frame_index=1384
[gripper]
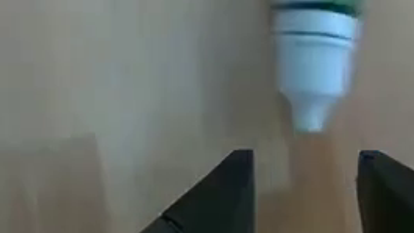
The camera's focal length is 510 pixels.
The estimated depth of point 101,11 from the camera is 4.8 inches.
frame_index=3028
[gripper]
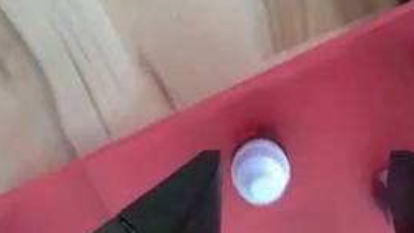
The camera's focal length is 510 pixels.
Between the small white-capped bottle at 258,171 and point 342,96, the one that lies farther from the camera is point 342,96.
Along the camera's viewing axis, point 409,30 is 6.6 inches out.
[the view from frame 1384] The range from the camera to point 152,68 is 4.8 inches.
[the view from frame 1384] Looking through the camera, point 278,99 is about 4.7 inches away.
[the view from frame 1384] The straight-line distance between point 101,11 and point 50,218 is 1.9 inches.
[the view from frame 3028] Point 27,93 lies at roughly 7.6 inches from the camera.
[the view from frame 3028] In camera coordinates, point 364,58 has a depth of 7.0 inches.
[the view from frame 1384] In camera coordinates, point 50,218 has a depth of 4.8 inches.
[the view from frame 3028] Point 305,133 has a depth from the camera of 7.3 inches.
